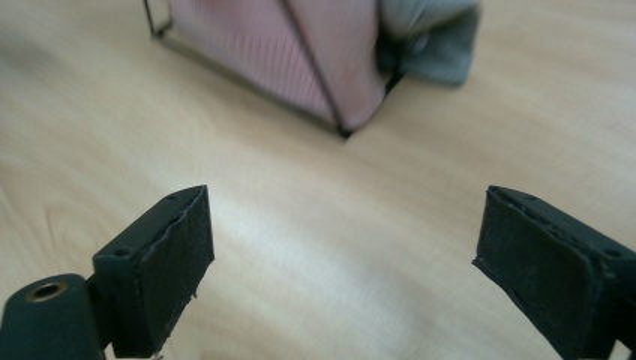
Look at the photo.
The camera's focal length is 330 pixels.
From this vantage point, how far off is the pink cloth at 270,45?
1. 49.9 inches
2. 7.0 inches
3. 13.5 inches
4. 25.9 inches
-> 2. 7.0 inches
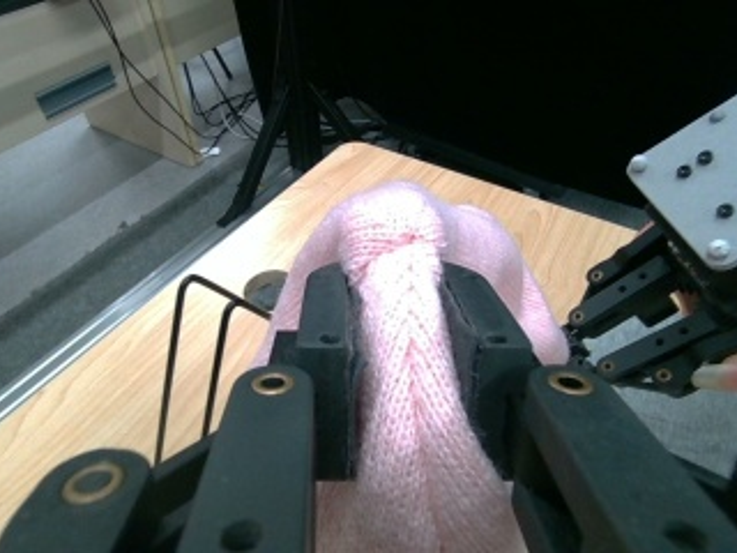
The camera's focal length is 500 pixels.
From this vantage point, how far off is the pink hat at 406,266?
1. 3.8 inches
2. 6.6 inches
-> 1. 3.8 inches
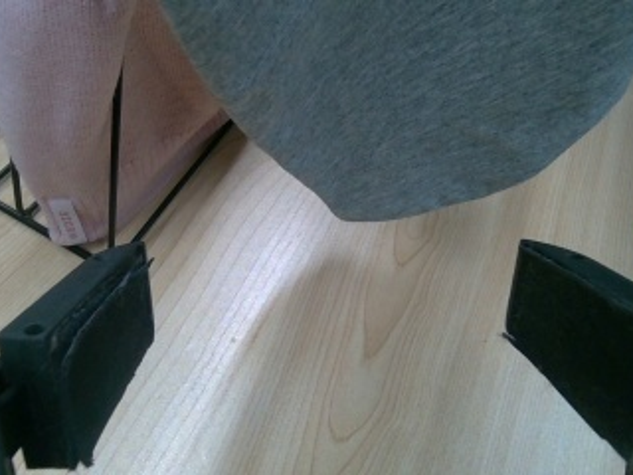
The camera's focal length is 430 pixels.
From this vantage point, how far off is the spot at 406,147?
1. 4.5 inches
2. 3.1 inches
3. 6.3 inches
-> 3. 6.3 inches
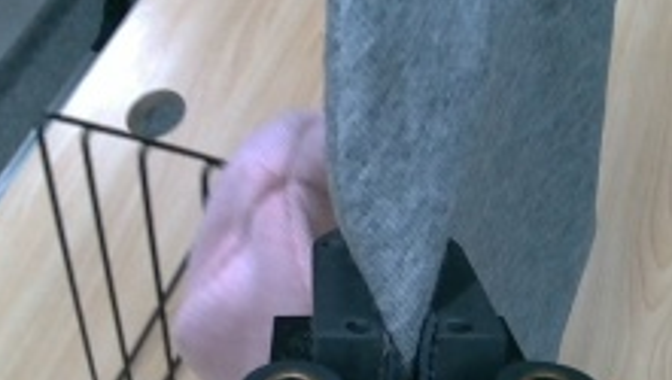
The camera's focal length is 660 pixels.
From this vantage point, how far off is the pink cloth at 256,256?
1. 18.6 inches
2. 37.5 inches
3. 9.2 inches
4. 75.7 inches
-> 3. 9.2 inches
